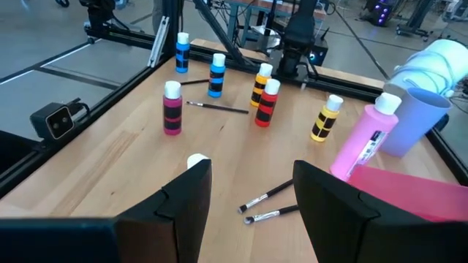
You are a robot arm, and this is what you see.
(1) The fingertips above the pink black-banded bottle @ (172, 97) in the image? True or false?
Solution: False.
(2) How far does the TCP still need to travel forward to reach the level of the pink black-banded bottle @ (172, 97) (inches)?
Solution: 11.8 inches from the fingertips.
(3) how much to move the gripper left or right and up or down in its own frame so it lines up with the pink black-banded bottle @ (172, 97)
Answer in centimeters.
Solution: Shift 11.2 centimeters to the left and 3.4 centimeters down.
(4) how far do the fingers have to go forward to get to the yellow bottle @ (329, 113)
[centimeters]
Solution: 34.3 centimeters.
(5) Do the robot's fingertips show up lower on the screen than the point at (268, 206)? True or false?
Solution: False.
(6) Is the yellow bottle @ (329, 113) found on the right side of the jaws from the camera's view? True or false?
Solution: true
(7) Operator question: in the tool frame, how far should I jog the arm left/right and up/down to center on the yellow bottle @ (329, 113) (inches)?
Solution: In the tool frame, pointing the fingers straight at the yellow bottle @ (329, 113) calls for a shift of 6.9 inches to the right and 3.0 inches down.
